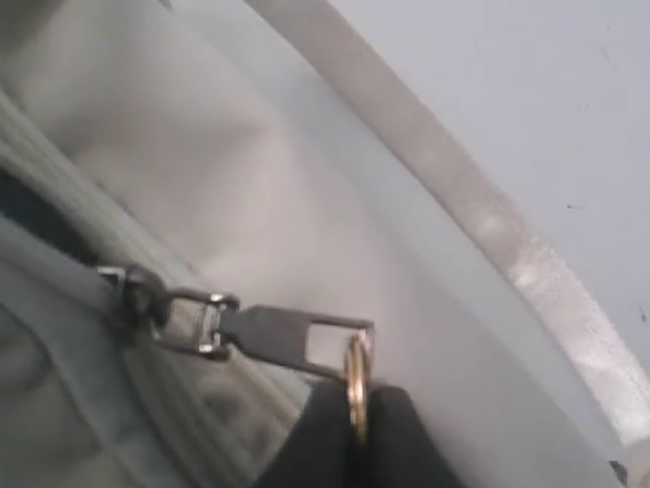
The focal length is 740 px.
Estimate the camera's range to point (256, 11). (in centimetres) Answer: 25.0
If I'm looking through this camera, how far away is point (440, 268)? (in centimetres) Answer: 25.4
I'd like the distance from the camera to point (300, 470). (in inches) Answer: 3.5
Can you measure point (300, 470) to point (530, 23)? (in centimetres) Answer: 23.1
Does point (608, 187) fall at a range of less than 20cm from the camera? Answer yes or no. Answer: No
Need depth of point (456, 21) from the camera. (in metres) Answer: 0.269
